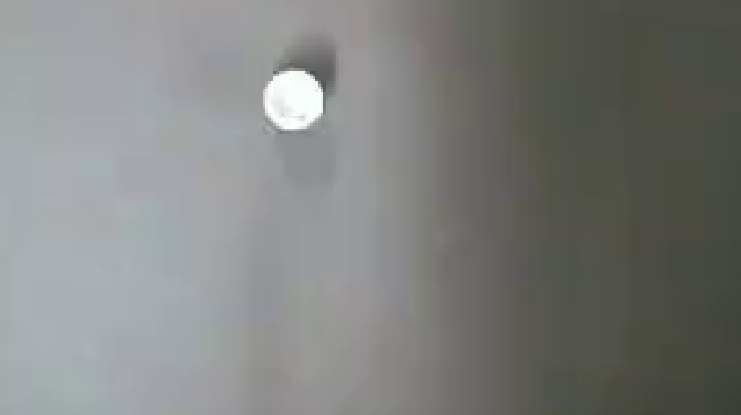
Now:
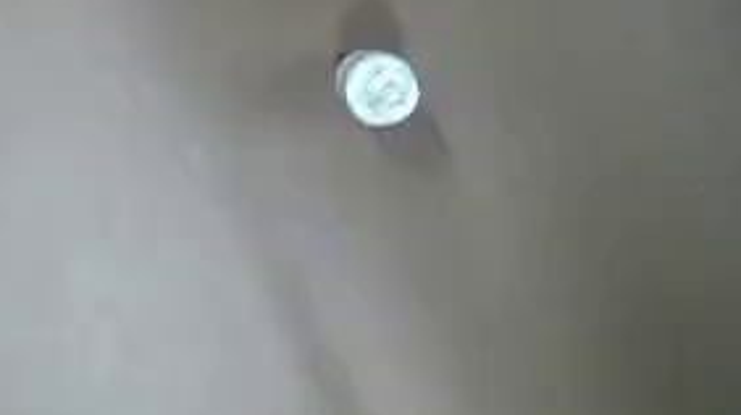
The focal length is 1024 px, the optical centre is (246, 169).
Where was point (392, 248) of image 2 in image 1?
[260, 237]
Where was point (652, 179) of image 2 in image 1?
[493, 277]
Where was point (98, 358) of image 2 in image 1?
out of view
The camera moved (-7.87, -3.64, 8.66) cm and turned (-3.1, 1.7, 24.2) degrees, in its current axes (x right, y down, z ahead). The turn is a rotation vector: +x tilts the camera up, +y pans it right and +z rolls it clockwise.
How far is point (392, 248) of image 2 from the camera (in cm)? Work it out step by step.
Same point in image 1: (260, 237)
Lens distortion: small
With the camera's turn undone = (260, 237) rotated by (3.1, -1.7, -24.2) degrees = (246, 178)
Disparity in x = 246 - 392 = -146 px
Pixels from centre = 246 - 246 = 0 px
Depth = (focal length × move right - pixels from centre × move ahead) / disparity = (1024 × (-7.87) - 0 × 8.66) / (-146) = (-8058.88 - 0) / (-146) = -8058.88 / (-146) = 55.2 cm
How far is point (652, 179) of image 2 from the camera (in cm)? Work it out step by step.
Same point in image 1: (493, 277)
Lens distortion: small
With the camera's turn undone = (493, 277) rotated by (3.1, -1.7, -24.2) degrees = (472, 119)
Disparity in x = 472 - 652 = -180 px
Pixels from centre = 472 - 246 = 226 px
Depth = (focal length × move right - pixels from centre × move ahead) / disparity = (1024 × (-7.87) - 226 × 8.66) / (-180) = (-8058.88 - 1957.16) / (-180) = -10016.04 / (-180) = 55.6 cm
